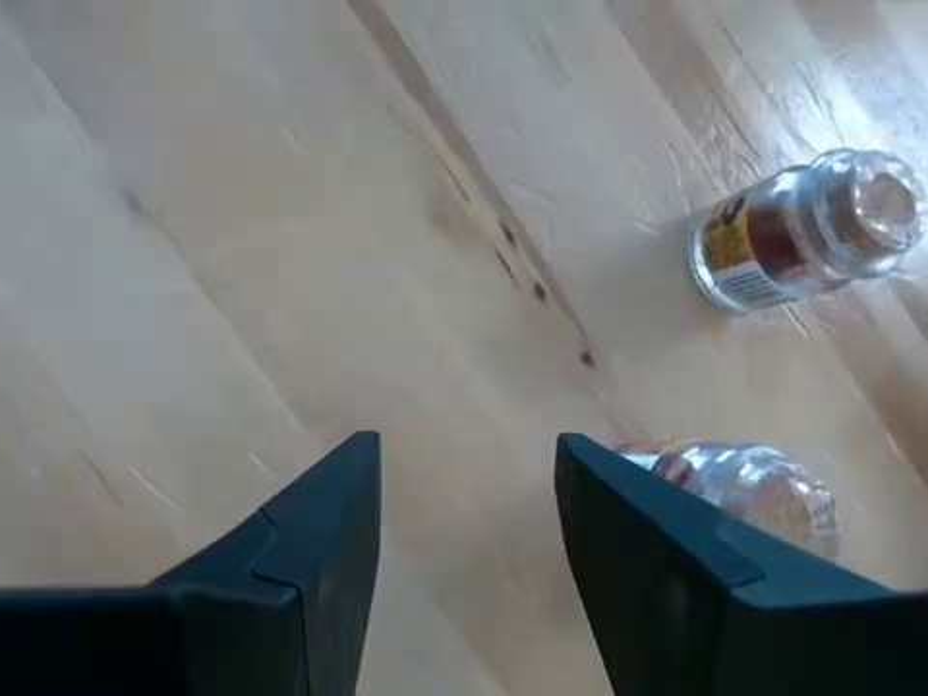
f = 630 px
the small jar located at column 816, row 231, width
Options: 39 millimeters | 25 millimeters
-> 39 millimeters
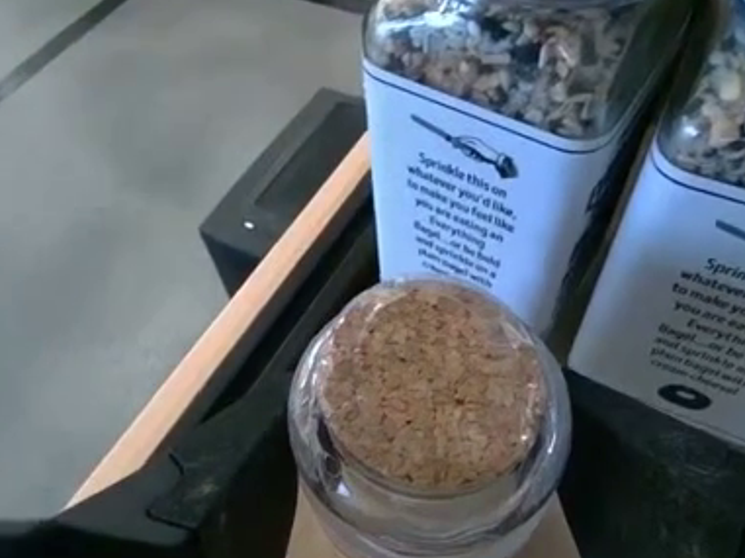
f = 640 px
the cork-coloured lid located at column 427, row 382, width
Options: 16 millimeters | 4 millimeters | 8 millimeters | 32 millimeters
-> 32 millimeters
